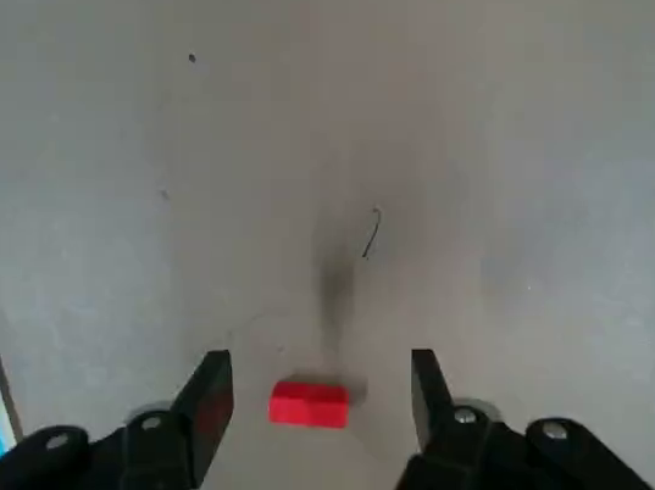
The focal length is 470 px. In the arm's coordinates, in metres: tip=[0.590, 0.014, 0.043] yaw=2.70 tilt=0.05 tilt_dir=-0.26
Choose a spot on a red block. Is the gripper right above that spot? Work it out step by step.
Red block: at (304, 405)
Spot straight below the gripper: (333, 323)
Offset right in the picture ≈ -0.012 m
Offset up in the picture ≈ -0.032 m
Picture right, in the arm's axes = (cos(yaw), sin(yaw)) = (cos(2.70), sin(2.70)) = (-0.904, 0.427)
Picture up, in the arm's axes = (-sin(yaw), cos(yaw)) = (-0.427, -0.904)
Move = offset right × picture right + offset up × picture up = -0.012 × (-0.904, 0.427) + (-0.032) × (-0.427, -0.904) = (0.025, 0.024) m
Target = tip + move = (0.590, 0.014) + (0.025, 0.024) = (0.615, 0.038) m
Distance to move = √(0.025² + 0.024²) = 0.035 m
Lined up (within 0.02 m)? 0.035 ≥ 0.02, so no
